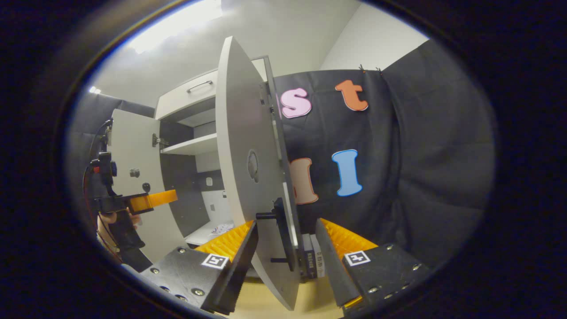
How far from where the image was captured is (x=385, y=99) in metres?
0.668

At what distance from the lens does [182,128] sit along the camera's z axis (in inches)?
23.58

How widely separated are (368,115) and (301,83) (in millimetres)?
497

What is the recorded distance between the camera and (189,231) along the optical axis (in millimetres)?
504

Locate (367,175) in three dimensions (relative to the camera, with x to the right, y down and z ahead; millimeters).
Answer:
(479, 84, 717)

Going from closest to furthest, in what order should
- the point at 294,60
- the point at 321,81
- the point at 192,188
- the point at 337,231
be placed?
the point at 337,231 → the point at 192,188 → the point at 321,81 → the point at 294,60

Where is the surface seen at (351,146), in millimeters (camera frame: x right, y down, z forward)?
(380, -106, 741)

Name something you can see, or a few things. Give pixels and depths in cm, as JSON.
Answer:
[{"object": "black cloth wall", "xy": [398, 177], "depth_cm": 66.5}]

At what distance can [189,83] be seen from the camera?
39.9 centimetres

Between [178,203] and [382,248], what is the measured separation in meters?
0.721

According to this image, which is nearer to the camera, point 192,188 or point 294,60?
point 192,188

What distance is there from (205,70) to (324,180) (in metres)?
1.837

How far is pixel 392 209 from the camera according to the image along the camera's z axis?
681mm

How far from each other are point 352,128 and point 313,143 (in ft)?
0.849

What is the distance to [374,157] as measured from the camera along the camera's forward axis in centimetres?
70.4

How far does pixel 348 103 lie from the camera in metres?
0.733

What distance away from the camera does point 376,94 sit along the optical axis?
681 mm

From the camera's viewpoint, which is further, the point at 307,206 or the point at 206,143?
the point at 307,206
